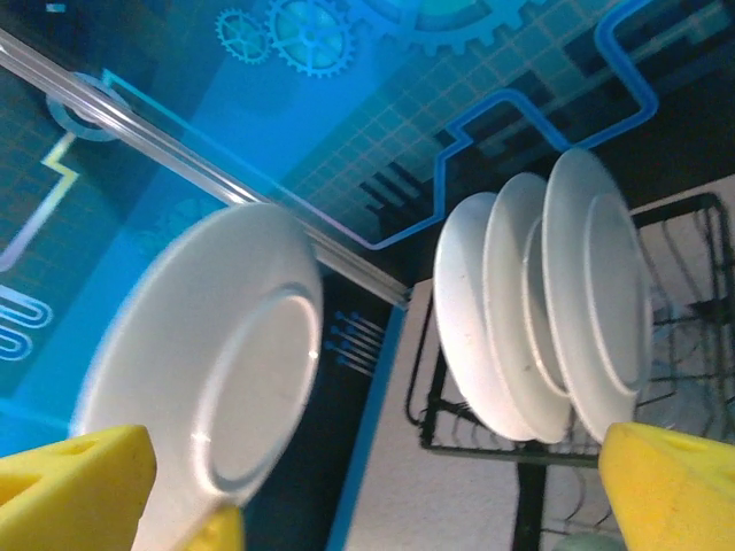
Question: Can you tell if point 495,171 is more than 30 centimetres away from the camera? Reply YES or NO.
Answer: YES

Question: How far is point 69,94 from where the picture was taken, in cm? A rough figure will do.
Answer: about 77 centimetres

Question: Next: point 388,272 or point 588,331, which is closer to the camera?
Answer: point 588,331

Question: the depth at point 320,429, in cm? A rough figure will do.
Answer: about 93 centimetres

